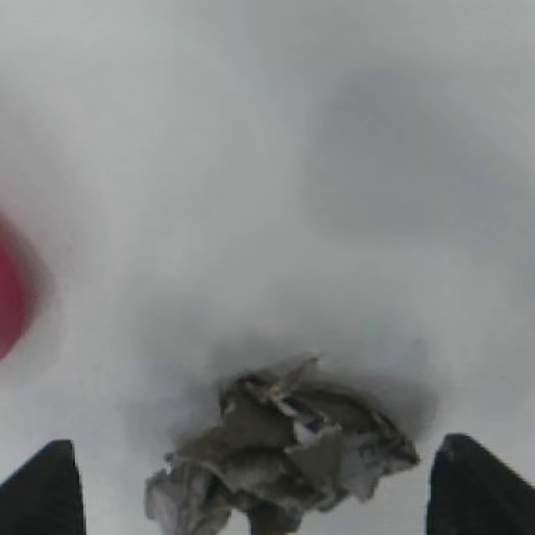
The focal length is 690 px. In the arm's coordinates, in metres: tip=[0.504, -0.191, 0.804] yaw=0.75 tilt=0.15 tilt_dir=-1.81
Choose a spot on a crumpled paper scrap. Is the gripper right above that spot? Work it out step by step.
Crumpled paper scrap: at (280, 446)
Where the gripper would land: (252, 458)
Error right in the picture ≈ 0.005 m
Error up in the picture ≈ 0.002 m
Picture right, in the arm's axes = (cos(yaw), sin(yaw)) = (cos(0.75), sin(0.75)) = (0.732, 0.682)
Picture up, in the arm's axes = (-sin(yaw), cos(yaw)) = (-0.682, 0.732)
Move = error right · picture right + error up · picture up = 0.005 · (0.732, 0.682) + 0.002 · (-0.682, 0.732) = (0.002, 0.005) m
New position = tip + move = (0.504, -0.191) + (0.002, 0.005) = (0.506, -0.186) m
Distance to move = √(0.002² + 0.005²) = 0.005 m
Lined up (within 0.02 m)? 0.005 < 0.02, so yes
